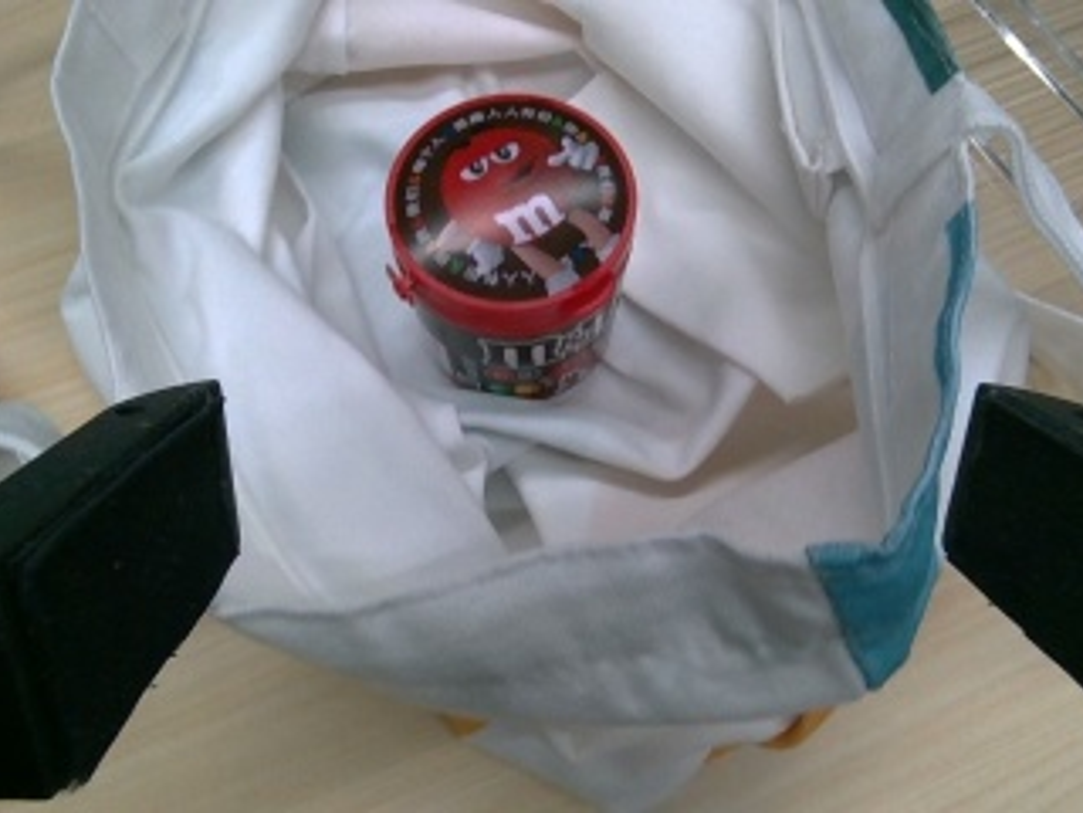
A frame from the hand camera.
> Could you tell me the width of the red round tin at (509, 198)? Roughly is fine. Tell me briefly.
Around 6 cm across.
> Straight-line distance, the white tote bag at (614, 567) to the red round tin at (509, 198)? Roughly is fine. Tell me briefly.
It comes to 10 cm.
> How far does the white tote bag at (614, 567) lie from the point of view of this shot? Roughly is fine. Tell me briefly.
Somewhere near 13 cm.
